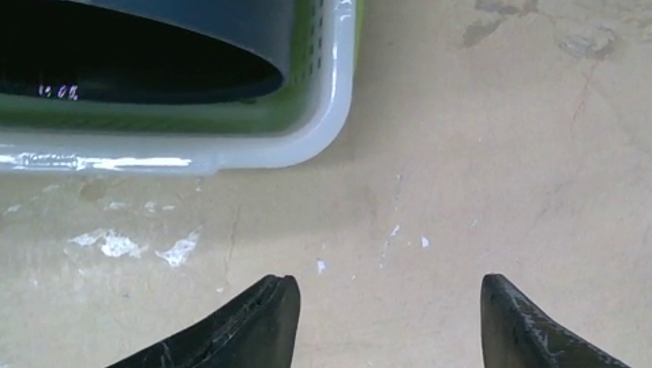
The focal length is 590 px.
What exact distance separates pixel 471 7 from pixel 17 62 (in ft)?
0.932

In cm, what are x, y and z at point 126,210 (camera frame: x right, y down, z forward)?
(-12.0, 1.6, 38.1)

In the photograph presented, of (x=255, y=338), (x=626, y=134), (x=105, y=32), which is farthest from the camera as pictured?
(x=626, y=134)

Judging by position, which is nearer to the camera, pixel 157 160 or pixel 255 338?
pixel 255 338

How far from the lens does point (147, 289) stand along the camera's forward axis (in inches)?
14.95

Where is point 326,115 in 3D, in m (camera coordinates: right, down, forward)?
(0.001, -0.033, 0.282)

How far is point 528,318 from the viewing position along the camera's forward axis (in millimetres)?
104

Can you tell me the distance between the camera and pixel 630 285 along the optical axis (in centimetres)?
40.7

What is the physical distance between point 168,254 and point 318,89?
0.157 meters

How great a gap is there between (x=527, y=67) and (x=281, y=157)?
0.219 metres

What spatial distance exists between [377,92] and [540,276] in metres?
0.174

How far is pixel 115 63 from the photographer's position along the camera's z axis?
1.224ft

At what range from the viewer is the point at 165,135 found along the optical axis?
0.284 metres

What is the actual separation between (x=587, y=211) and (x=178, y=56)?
0.970 ft

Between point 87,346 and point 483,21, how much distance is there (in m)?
0.333

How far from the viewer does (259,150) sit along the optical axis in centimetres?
28.1

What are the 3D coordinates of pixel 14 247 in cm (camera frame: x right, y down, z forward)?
(-18.1, 3.7, 37.5)

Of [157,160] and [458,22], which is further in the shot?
[458,22]

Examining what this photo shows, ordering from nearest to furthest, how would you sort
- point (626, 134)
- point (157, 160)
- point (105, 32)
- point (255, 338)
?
point (255, 338)
point (157, 160)
point (105, 32)
point (626, 134)

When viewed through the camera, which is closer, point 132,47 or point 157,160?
point 157,160

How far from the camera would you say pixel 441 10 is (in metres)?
0.405

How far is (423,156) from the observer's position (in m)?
0.398

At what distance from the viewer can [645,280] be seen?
40.8cm
